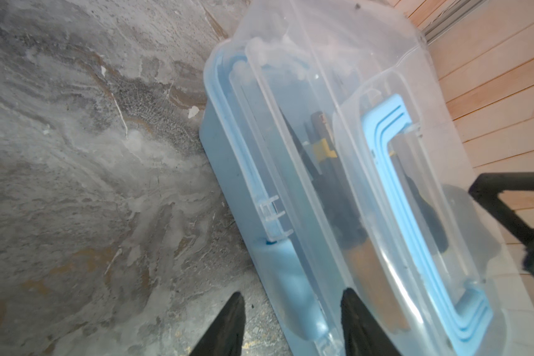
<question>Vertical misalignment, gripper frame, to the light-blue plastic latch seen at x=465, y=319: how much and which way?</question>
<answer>down by 0.8 inches</answer>
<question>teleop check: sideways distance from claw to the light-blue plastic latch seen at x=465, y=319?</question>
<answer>right by 3.5 inches</answer>
